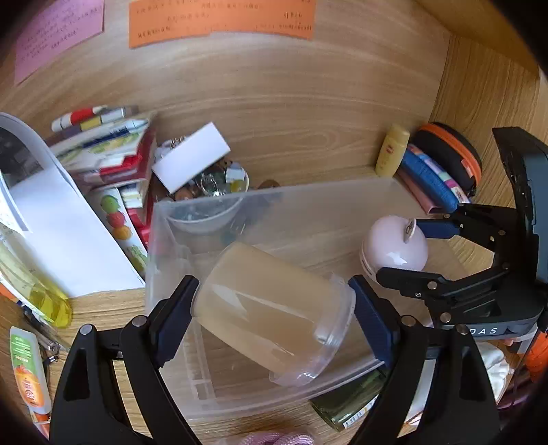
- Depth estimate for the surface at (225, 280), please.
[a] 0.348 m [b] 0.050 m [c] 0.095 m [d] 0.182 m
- c
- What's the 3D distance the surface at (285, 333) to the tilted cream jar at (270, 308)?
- 0.013 m
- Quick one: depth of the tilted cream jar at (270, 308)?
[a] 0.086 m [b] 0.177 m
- a
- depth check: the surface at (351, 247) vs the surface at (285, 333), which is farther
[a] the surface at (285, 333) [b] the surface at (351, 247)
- b
